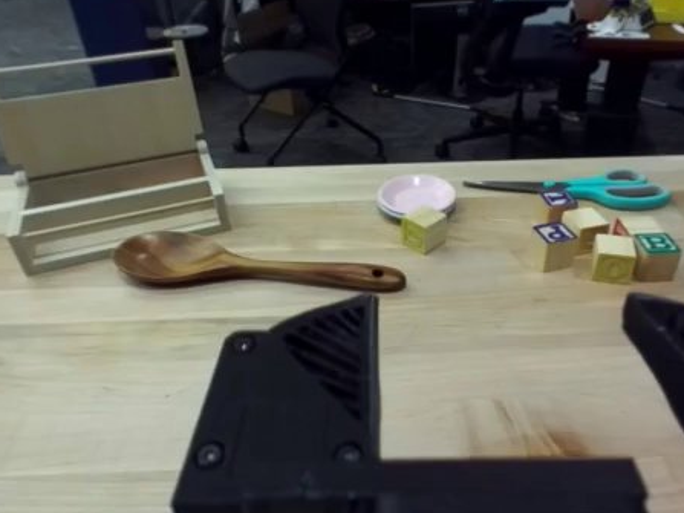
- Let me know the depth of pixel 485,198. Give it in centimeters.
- 58.8 centimeters
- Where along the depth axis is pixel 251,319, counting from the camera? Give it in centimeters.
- 45.4 centimeters
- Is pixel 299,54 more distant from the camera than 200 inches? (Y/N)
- N
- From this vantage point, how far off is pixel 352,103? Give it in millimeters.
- 3292 millimeters
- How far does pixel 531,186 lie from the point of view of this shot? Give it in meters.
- 0.591 meters
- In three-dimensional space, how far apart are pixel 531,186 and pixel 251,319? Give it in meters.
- 0.334 meters
